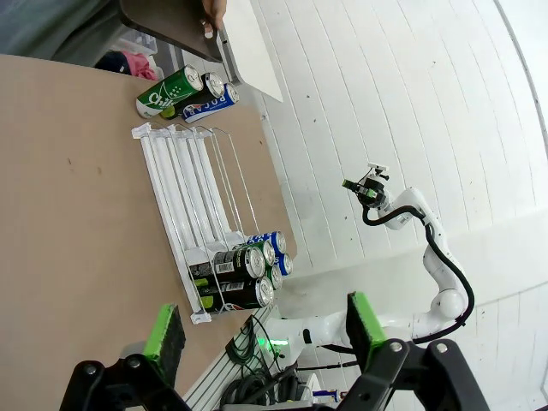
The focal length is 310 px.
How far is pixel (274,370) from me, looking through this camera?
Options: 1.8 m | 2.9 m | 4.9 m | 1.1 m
1.1 m

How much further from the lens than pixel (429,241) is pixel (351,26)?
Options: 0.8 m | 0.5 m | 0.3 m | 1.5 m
0.8 m

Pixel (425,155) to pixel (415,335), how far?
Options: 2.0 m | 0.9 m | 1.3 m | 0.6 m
1.3 m

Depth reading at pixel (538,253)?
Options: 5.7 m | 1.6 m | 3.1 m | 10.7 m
1.6 m

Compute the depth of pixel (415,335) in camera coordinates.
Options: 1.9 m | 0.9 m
0.9 m

